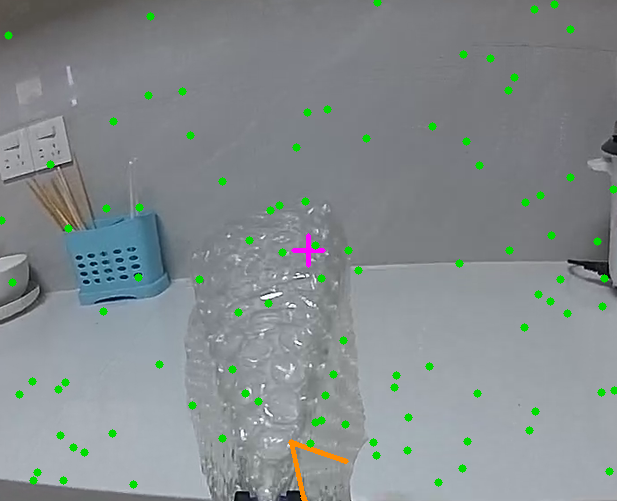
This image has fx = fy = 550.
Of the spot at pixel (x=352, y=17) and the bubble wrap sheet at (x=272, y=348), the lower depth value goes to the bubble wrap sheet at (x=272, y=348).
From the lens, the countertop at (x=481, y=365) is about 519 millimeters away.
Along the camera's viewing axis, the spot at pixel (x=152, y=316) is 775 millimeters out.
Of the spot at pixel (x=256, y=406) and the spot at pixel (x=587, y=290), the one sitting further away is the spot at pixel (x=587, y=290).
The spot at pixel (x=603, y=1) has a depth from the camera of 690 millimeters.
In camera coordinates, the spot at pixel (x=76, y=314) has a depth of 844 millimeters.
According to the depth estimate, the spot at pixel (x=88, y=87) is 867 millimeters from the camera.
